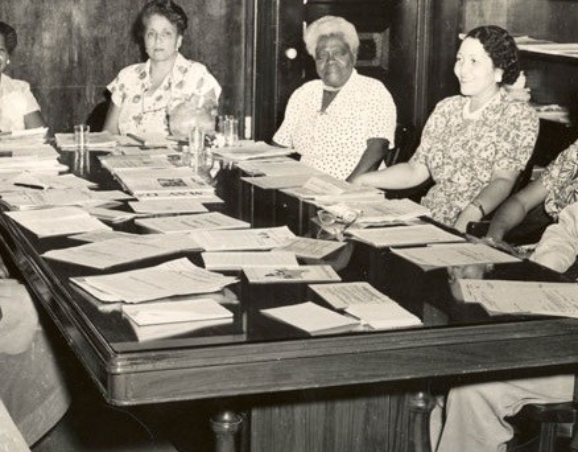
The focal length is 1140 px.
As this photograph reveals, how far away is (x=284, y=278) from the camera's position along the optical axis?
2498 millimetres

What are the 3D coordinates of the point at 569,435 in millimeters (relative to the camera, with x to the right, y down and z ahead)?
(674, 502, 2791)

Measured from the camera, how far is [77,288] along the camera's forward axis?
238 centimetres

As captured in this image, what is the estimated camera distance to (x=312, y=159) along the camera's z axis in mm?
4636

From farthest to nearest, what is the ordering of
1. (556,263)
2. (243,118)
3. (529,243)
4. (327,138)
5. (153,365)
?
(243,118) → (327,138) → (529,243) → (556,263) → (153,365)

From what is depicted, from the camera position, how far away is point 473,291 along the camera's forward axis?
2421mm

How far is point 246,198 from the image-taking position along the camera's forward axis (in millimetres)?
3424

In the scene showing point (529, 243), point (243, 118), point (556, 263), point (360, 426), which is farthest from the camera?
point (243, 118)

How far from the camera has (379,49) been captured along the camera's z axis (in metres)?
6.95

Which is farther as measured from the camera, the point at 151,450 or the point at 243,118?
the point at 243,118

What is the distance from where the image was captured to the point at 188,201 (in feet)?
10.9

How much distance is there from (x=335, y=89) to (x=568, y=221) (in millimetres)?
1588

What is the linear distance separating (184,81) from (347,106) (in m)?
0.80

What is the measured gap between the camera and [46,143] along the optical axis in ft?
14.8

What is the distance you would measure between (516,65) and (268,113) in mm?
2824

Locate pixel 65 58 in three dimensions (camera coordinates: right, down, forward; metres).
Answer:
(-1.24, -0.93, 6.29)

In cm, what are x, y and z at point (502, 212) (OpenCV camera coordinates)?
(70, -5, 376)

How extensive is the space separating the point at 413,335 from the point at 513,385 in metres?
0.78

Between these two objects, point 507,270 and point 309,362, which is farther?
point 507,270

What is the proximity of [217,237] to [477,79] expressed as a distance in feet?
5.06

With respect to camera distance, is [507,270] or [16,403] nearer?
[507,270]

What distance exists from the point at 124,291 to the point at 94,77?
422cm

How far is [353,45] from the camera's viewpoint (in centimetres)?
466
